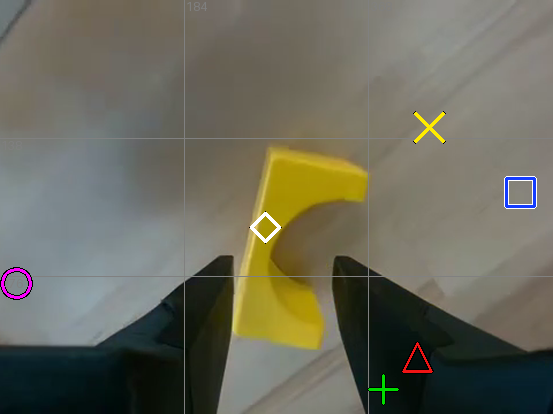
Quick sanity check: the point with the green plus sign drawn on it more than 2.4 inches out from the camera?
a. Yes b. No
a
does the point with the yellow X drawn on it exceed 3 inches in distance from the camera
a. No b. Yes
b
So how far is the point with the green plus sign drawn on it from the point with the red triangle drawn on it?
0.7 inches.
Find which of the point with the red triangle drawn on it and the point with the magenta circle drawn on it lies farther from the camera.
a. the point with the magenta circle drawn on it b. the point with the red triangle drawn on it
a
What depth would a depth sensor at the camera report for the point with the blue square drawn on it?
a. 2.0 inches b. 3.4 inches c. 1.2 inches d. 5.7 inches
d
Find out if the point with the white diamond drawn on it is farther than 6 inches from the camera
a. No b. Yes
a
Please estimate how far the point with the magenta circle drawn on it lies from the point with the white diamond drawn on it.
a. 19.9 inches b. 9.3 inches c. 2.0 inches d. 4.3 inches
d
